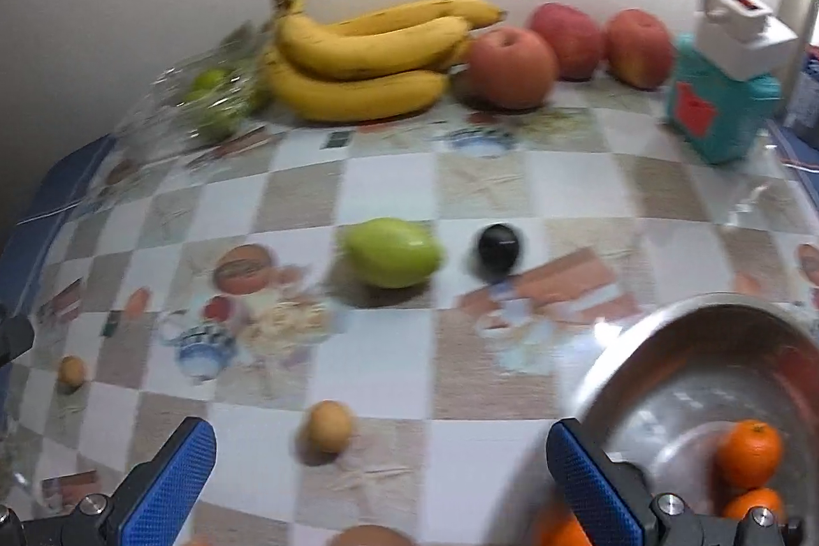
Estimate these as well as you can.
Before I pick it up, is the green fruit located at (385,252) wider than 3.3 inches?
Nope
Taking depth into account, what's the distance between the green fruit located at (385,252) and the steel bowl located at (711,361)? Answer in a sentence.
The direct distance between the green fruit located at (385,252) and the steel bowl located at (711,361) works out to 7.7 inches.
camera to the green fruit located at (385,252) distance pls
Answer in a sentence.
The camera depth at the green fruit located at (385,252) is 8.0 inches.
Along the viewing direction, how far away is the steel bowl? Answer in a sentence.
The camera is separated from the steel bowl by 6.2 inches.
